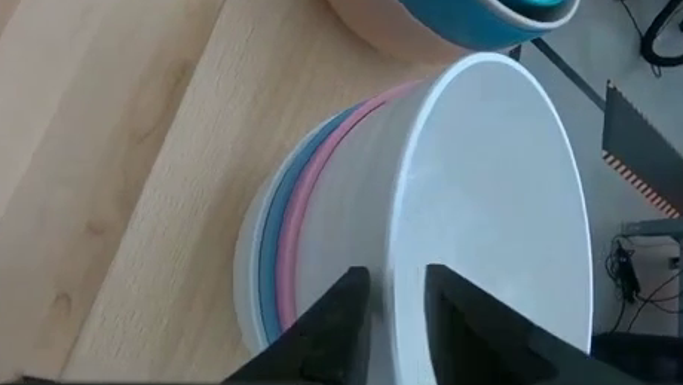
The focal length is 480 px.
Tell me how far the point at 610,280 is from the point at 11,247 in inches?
101.81

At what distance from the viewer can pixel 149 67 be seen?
0.374 meters

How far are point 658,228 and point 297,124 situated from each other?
103.99 inches

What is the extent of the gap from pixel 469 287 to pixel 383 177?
0.112 feet

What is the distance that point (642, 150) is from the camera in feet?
8.932

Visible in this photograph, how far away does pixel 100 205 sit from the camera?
13.37 inches

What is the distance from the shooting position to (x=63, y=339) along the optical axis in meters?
0.315

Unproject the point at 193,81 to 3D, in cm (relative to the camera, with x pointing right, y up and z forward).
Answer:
(-7.3, 5.5, 24.0)

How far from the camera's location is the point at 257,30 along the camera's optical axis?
26.4cm

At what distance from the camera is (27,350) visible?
0.303 m

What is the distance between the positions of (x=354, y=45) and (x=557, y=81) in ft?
7.642

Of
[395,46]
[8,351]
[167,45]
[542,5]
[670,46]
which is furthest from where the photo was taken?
[670,46]

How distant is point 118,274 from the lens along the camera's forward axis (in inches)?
8.19

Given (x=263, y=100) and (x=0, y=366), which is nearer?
(x=263, y=100)

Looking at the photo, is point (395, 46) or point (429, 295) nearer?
point (429, 295)

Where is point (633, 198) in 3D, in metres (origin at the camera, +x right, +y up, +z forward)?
(1.596, -0.033, 2.589)

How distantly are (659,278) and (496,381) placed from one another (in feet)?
9.647

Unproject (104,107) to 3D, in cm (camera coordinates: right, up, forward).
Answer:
(-17.2, 6.1, 35.1)

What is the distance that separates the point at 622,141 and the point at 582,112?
0.394m

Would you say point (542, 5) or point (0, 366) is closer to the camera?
point (542, 5)

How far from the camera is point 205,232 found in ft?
0.761

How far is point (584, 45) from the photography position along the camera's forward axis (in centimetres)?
253.2

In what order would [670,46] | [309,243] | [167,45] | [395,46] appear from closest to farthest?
1. [309,243]
2. [395,46]
3. [167,45]
4. [670,46]
